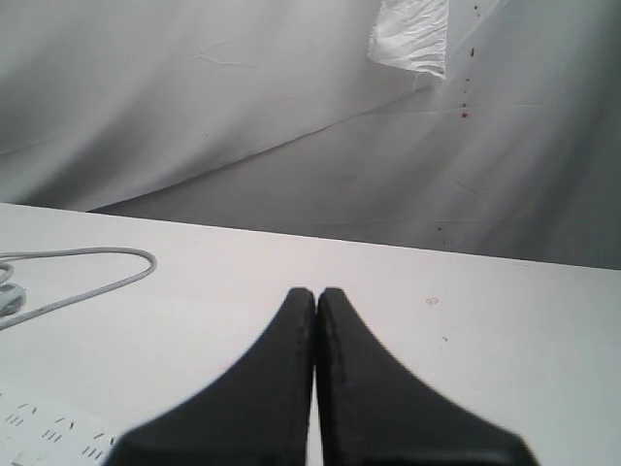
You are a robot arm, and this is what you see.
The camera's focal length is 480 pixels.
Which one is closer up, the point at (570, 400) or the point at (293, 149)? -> point at (570, 400)
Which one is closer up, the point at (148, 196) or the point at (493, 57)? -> point at (493, 57)
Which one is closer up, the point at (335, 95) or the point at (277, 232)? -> point at (335, 95)
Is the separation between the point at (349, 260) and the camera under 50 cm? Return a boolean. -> false
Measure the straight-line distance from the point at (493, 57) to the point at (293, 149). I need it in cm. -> 41.1
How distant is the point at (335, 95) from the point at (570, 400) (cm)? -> 64.4
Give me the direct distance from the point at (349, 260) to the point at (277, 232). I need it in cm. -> 41.7
